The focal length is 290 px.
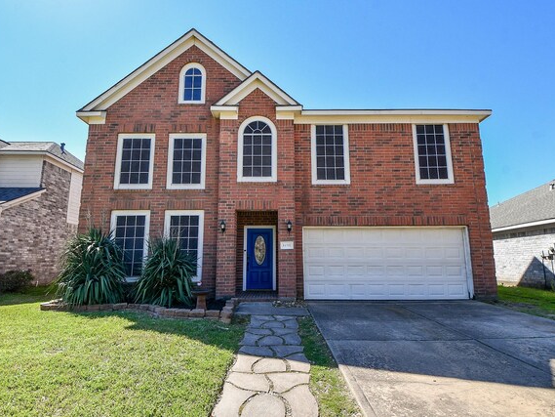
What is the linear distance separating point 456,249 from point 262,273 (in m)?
6.18

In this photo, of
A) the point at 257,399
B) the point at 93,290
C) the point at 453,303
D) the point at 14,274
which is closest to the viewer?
the point at 257,399

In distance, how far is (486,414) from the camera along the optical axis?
2.78 meters

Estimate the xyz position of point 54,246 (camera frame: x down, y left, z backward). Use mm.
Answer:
(1803, 10604, -13620)

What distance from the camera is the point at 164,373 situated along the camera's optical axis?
3.44 meters

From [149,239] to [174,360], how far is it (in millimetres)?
5760

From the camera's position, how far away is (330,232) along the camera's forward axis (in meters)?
9.19

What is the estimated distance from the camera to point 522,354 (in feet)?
14.3

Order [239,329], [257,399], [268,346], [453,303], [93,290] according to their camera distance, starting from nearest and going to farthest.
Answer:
[257,399]
[268,346]
[239,329]
[93,290]
[453,303]

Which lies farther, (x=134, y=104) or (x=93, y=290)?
(x=134, y=104)

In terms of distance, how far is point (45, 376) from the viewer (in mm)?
3280

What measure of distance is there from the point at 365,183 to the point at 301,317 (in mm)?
4839

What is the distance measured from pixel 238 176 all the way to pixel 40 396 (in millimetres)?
6782

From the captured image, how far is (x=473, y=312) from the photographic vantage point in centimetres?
722

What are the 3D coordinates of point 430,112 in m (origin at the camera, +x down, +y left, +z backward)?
(-3.08, -4.92, -9.56)

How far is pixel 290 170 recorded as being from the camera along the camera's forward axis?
29.2 ft

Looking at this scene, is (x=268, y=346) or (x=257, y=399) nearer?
(x=257, y=399)

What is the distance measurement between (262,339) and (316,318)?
180 centimetres

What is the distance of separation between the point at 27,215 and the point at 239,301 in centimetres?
1069

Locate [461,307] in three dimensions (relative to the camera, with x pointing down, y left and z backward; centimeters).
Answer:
(262, -489, -791)

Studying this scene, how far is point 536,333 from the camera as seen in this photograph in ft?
18.0

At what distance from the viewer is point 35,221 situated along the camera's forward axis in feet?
41.2

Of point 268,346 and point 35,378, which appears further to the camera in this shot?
point 268,346
